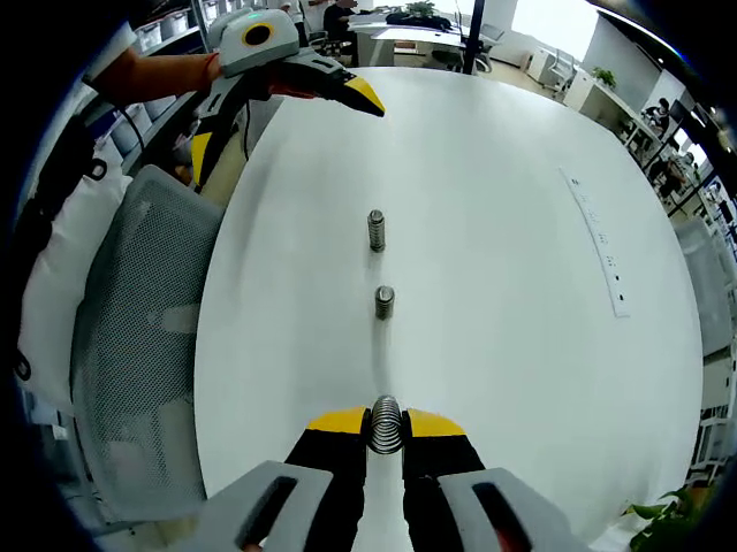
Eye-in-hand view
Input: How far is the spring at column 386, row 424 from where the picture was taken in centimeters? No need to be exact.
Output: 10
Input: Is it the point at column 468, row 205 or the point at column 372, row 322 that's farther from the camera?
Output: point at column 468, row 205
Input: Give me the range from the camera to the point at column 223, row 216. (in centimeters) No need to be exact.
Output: 30
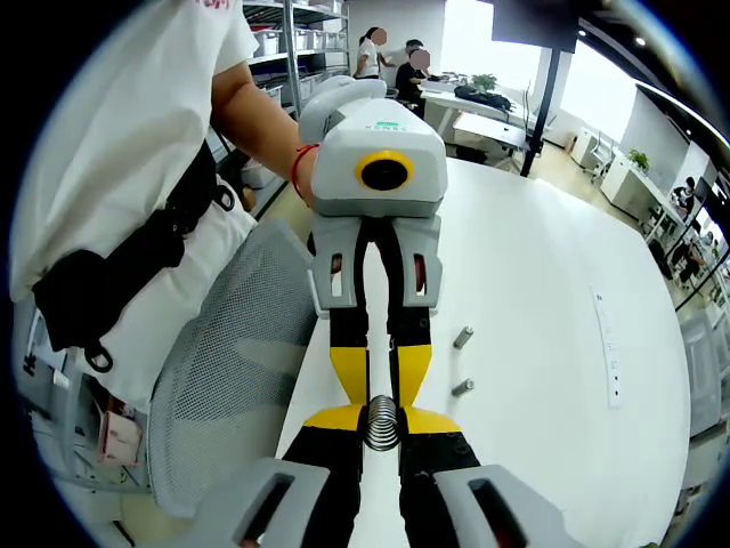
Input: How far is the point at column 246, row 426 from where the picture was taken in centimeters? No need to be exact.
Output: 27
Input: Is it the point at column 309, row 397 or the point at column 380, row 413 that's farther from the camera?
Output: point at column 309, row 397
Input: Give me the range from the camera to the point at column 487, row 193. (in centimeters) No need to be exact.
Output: 58
